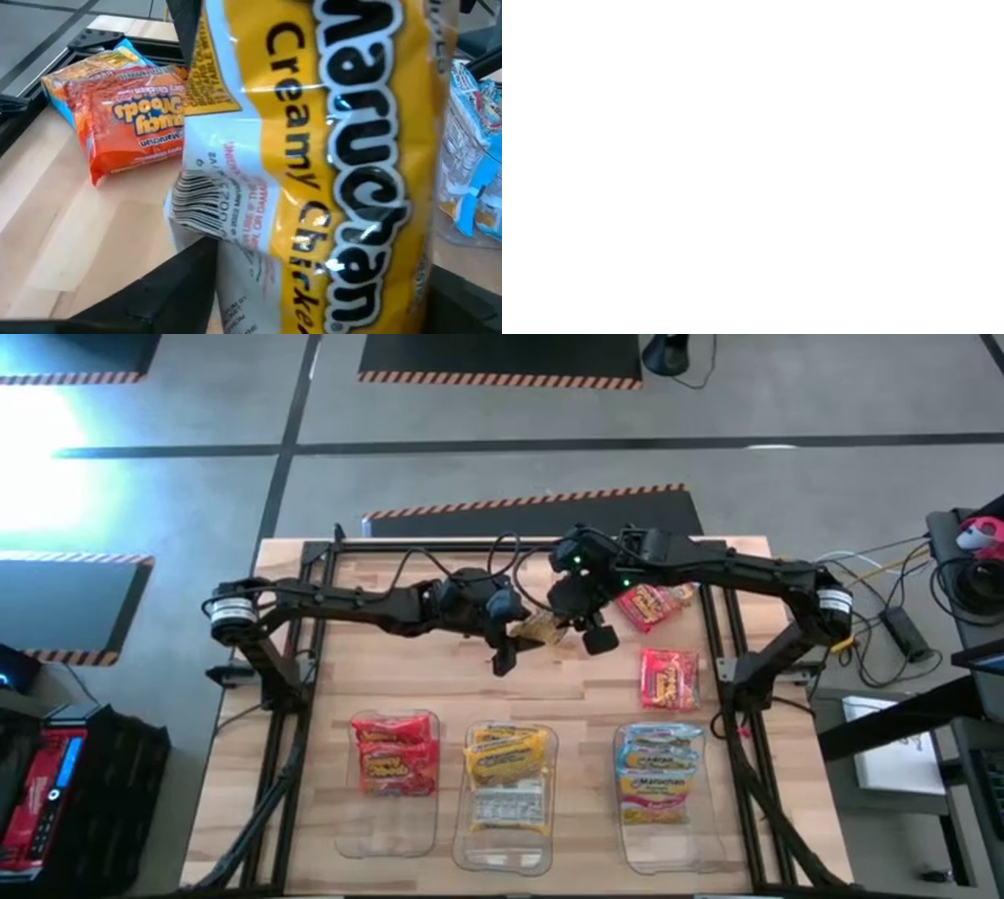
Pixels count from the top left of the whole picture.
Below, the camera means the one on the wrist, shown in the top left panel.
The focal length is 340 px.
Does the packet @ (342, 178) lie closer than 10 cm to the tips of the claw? Yes
